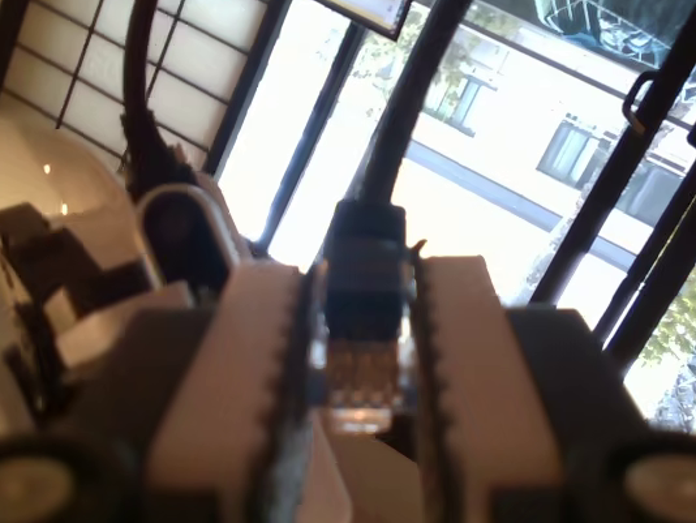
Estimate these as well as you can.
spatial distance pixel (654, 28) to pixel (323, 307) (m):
2.81
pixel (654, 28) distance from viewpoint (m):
2.62
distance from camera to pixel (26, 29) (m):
2.98
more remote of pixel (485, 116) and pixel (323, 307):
pixel (485, 116)
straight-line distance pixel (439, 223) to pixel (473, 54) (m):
0.66
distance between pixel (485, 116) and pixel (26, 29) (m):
1.73
